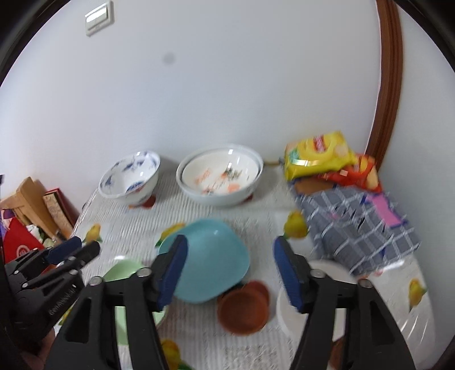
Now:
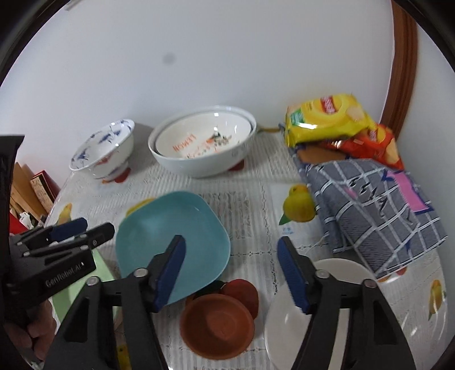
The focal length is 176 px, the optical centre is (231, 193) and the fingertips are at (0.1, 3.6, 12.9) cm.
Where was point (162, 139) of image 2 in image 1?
[186, 172]
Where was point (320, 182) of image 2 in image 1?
[310, 209]
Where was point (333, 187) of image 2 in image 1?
[319, 215]
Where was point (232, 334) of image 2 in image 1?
[252, 319]
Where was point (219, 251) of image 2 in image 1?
[241, 261]
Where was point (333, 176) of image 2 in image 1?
[321, 204]
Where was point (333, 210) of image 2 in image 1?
[320, 229]
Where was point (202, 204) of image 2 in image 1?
[225, 228]
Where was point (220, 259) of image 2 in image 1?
[242, 267]
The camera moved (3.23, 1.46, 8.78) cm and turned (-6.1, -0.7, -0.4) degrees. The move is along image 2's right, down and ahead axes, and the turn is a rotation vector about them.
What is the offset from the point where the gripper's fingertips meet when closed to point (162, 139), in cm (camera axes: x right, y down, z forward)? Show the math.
Match in image 1: (186, 172)
Lens distortion: too large to triangulate
Estimated depth ≈ 30.8 cm
Right of the camera ≈ -13.3 cm
Down from the camera ≈ -10.6 cm
From the fingertips = (right, down, depth) - fingertips = (-13.3, -10.6, 30.8) - (0.1, 3.6, 12.9) = (-13.4, -14.2, 17.9) cm
Between the fingers? no
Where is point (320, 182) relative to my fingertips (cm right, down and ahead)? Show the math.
Match in image 1: (310, 209)
Lens distortion: small
Without the rotation = (310, 209) rotated by (6.1, 0.7, 0.4) degrees = (312, 191)
Shift in y = 191 - 182 = 9 px, too small to triangulate
Estimated depth ≈ 21.5 cm
Right of the camera ≈ 12.1 cm
Down from the camera ≈ -1.6 cm
From the fingertips = (right, down, depth) - fingertips = (12.1, -1.6, 21.5) - (0.1, 3.6, 12.9) = (12.0, -5.2, 8.6) cm
Between the fingers? no
